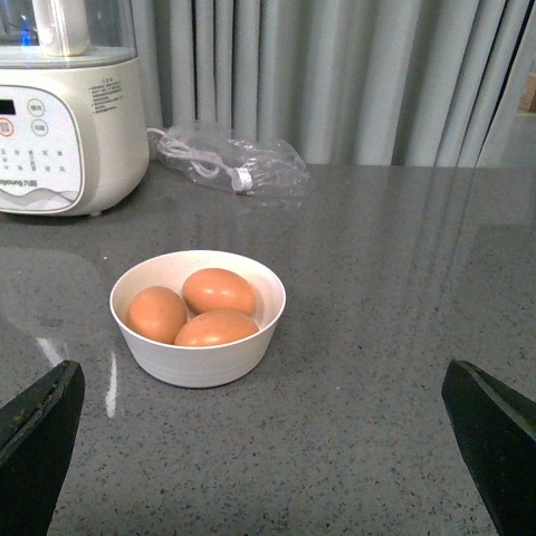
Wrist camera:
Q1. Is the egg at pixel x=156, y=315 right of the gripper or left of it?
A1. left

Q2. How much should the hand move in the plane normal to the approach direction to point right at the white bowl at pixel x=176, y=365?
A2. 34 mm left, 113 mm down

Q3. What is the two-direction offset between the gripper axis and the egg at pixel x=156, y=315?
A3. 49 mm left, 101 mm down

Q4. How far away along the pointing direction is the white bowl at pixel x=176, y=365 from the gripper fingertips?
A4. ~129 mm

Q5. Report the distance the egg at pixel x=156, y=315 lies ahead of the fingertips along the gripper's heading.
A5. ~164 mm

